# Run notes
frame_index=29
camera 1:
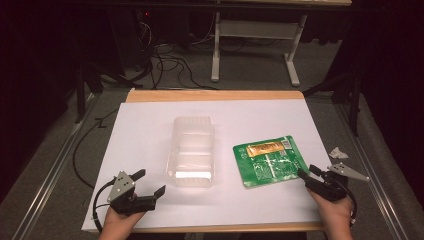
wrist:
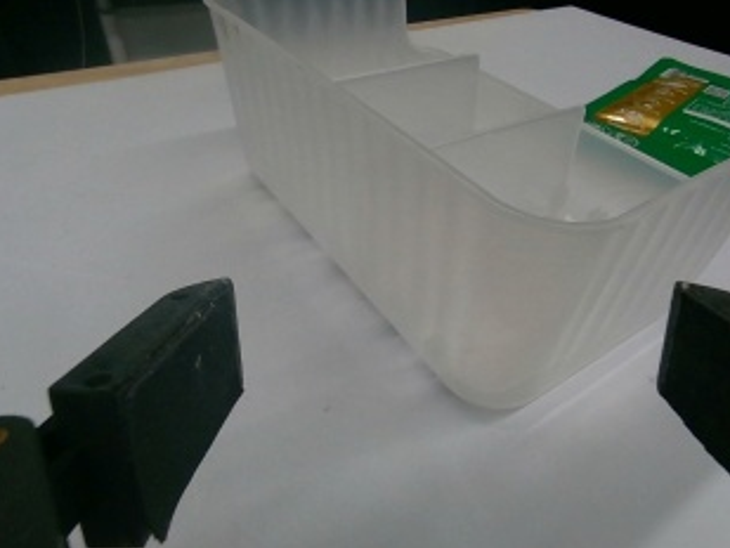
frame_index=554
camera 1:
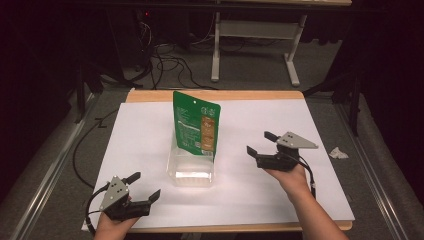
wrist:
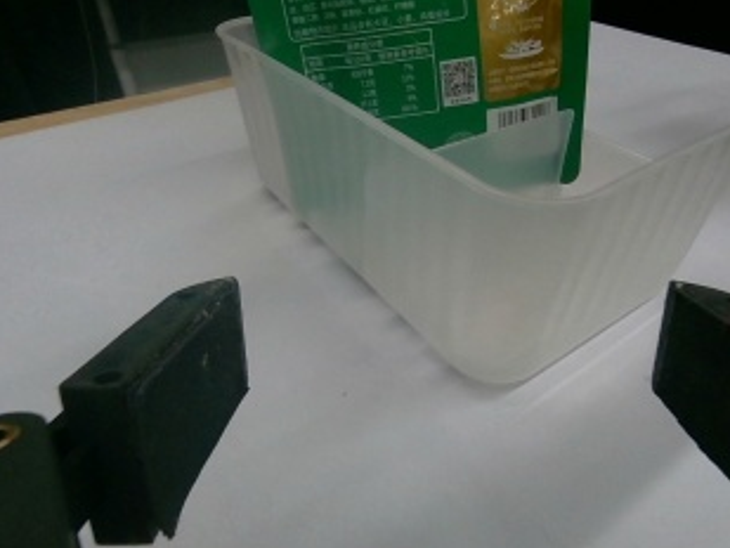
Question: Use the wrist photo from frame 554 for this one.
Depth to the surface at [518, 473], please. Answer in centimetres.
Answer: 17.6cm

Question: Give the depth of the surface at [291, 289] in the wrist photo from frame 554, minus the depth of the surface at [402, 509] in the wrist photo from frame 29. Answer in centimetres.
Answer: 9.4cm

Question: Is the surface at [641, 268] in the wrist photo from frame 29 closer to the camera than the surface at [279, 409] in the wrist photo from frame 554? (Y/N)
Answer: Y

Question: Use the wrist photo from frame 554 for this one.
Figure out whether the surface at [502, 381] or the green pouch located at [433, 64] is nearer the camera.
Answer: The surface at [502, 381]

